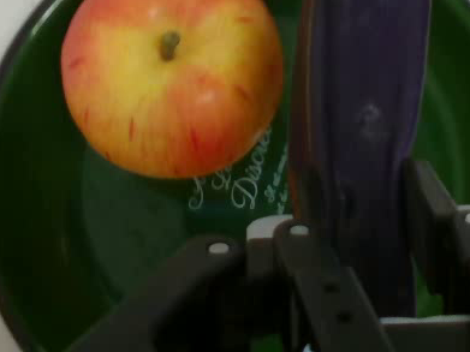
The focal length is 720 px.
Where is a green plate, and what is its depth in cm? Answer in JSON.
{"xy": [73, 230], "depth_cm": 31.1}
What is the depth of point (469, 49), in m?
0.299
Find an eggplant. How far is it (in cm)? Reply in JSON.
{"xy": [362, 37], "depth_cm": 18.9}
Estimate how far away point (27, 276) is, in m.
0.294
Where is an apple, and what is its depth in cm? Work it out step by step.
Position in the image: (173, 61)
Edge pixels: (61, 66), (283, 66)
Size in pixels = 283 - 61 = 222 px
Physical size: about 7.8 cm
Depth = focal length * physical size / size in pixels = 720 * 7.8 / 222 = 25.3 cm
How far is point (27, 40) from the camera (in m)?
0.298
